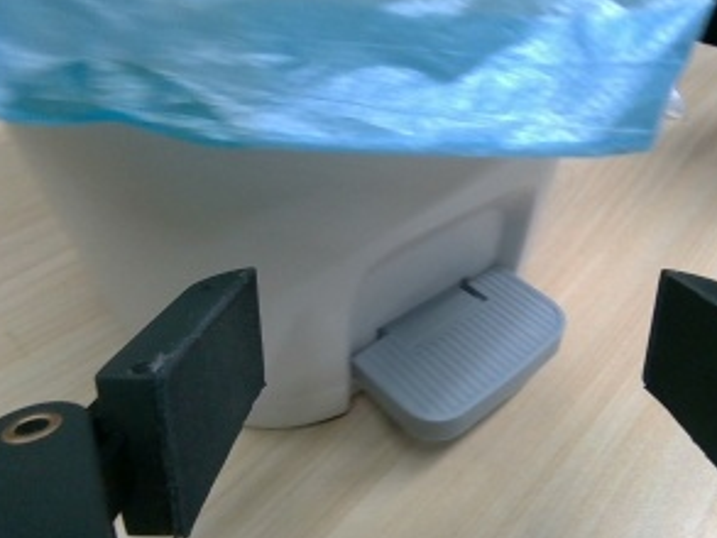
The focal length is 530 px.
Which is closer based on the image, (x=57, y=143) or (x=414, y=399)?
(x=57, y=143)

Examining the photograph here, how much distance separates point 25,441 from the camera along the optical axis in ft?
0.21

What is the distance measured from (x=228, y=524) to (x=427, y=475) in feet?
0.20

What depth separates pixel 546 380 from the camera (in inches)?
7.49

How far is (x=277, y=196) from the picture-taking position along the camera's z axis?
0.373 ft

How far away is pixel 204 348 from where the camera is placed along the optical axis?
7.8cm

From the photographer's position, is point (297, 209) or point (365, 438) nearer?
point (297, 209)

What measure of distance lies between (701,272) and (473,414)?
147mm

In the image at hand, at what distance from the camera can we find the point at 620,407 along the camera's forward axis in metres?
0.18

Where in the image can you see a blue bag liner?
(319, 45)

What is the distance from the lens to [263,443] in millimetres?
178

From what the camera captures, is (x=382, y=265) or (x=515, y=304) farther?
(x=515, y=304)

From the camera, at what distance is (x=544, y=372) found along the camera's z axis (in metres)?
0.19

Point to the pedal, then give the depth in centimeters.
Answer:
(458, 348), 16.7 centimeters

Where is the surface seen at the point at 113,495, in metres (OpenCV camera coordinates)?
(-0.029, 0.027, 0.067)

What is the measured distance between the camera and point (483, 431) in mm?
177

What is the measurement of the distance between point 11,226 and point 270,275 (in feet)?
0.66

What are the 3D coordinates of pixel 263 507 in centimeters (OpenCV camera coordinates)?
(-2.8, 7.2, 16.3)

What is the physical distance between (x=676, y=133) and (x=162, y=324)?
341 millimetres
